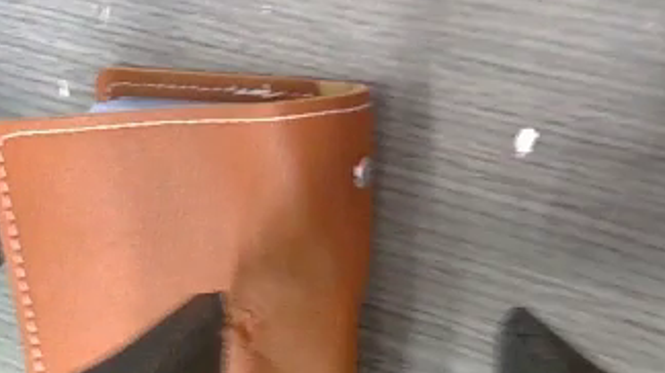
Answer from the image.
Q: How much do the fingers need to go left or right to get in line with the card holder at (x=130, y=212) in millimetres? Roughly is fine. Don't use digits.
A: Left by forty-three millimetres
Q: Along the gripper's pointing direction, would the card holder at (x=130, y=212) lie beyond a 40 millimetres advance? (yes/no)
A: No
